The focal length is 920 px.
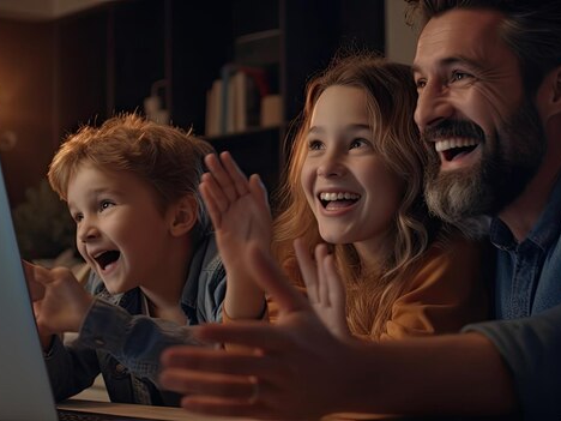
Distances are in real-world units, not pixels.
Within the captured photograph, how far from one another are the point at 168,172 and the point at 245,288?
484 millimetres

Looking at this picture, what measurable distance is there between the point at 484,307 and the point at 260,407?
2.40 ft

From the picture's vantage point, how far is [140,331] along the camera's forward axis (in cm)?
115

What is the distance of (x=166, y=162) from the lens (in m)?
1.63

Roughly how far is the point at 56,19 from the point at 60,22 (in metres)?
0.05

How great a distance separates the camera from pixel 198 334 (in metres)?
0.57

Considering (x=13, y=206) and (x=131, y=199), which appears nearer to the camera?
(x=131, y=199)

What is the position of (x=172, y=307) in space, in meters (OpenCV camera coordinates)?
(-0.18, 0.16, 1.57)

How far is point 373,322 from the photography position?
1338mm

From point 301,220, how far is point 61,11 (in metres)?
4.55

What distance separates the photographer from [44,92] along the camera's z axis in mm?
5609

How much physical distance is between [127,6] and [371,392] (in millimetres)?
4690

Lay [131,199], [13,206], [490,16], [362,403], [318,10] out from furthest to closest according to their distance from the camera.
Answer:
[13,206] → [318,10] → [131,199] → [490,16] → [362,403]

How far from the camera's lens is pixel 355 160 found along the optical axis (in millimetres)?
1381

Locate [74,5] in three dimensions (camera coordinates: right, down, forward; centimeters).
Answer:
(-124, -124, 561)

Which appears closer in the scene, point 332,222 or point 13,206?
point 332,222

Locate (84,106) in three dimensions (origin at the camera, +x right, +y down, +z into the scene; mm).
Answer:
(-1139, -606, 5396)

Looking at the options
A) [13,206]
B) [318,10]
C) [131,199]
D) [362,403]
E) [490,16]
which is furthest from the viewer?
[13,206]

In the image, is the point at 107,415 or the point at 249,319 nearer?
the point at 107,415

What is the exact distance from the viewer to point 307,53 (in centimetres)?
409

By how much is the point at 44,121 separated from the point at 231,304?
466 cm

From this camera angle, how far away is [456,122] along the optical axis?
3.95ft

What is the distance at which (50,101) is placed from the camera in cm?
561
